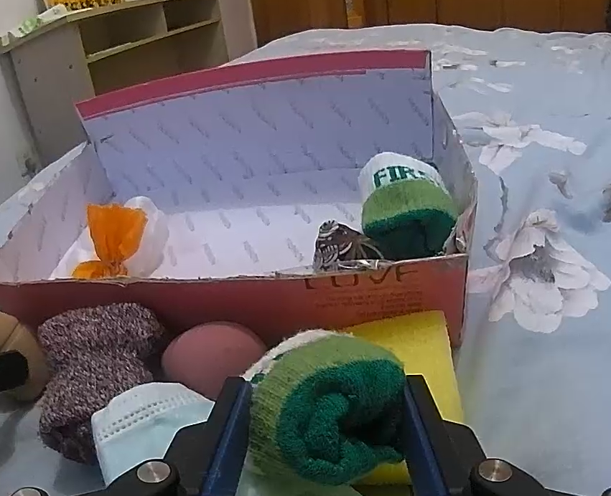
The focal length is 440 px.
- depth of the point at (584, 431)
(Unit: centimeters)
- About 12.6 centimeters from the camera.
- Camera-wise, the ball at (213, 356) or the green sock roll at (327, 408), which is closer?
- I'd say the green sock roll.
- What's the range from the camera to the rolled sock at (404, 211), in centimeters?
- 20.5 centimeters or so.
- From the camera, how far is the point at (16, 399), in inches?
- Approximately 7.9 inches.
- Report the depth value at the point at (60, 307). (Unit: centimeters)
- Around 20.9 centimeters.
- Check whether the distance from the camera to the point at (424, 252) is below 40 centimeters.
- yes
